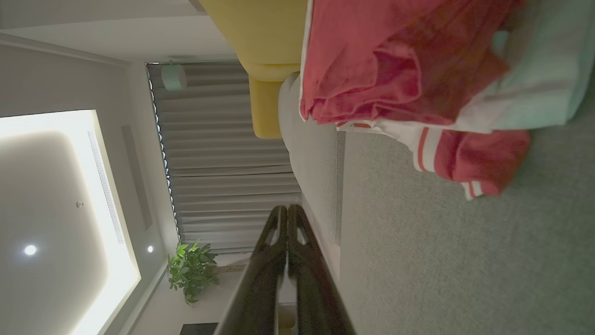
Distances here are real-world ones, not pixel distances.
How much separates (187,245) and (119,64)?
8.431 ft

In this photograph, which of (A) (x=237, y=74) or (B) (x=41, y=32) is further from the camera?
(A) (x=237, y=74)

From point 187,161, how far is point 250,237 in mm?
1591

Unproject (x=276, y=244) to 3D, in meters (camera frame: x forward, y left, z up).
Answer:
(0.079, 0.007, -0.024)

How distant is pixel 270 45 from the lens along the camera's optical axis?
99.7 centimetres

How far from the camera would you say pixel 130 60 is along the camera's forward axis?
3.169 metres

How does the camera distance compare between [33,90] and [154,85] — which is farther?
[154,85]

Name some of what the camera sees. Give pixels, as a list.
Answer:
- garment [409, 64]

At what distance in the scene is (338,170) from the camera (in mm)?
607

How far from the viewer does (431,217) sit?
0.563ft

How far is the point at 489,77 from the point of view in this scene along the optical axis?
4.12 inches

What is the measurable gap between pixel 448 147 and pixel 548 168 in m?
0.044

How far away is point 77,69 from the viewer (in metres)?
2.498

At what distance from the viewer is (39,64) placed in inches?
81.21

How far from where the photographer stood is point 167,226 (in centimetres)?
388.8

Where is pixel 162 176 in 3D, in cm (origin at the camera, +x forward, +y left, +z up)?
(371.4, 203.2, -13.3)

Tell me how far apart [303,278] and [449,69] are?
0.088 m

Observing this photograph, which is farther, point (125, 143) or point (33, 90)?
point (125, 143)
